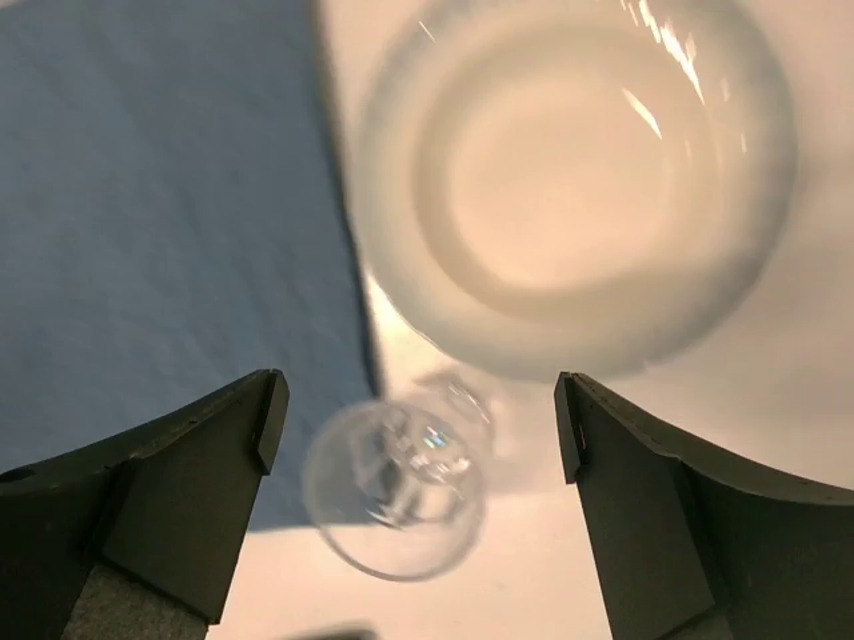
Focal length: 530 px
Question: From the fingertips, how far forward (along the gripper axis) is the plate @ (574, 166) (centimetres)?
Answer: 16.1 centimetres.

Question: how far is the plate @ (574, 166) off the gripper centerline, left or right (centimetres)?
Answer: Right: 7.7 centimetres.

